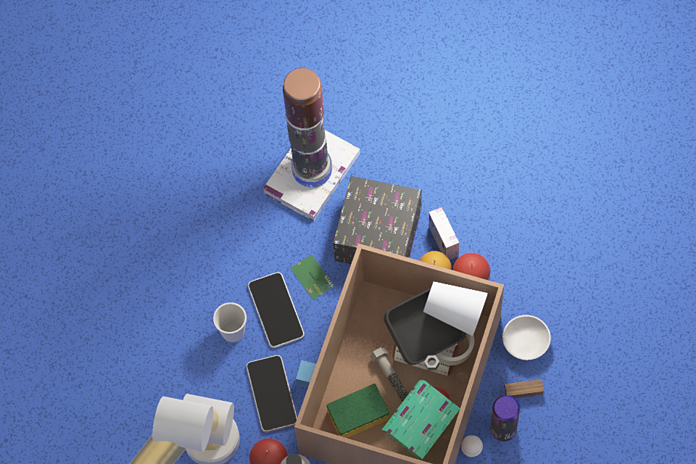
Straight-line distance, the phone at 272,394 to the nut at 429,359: 34 centimeters.
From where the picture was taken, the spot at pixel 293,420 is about 395 centimeters away.
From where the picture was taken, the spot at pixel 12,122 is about 425 centimeters away.
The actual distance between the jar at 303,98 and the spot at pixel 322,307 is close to 48 centimeters.
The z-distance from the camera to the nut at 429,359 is 387 centimeters.
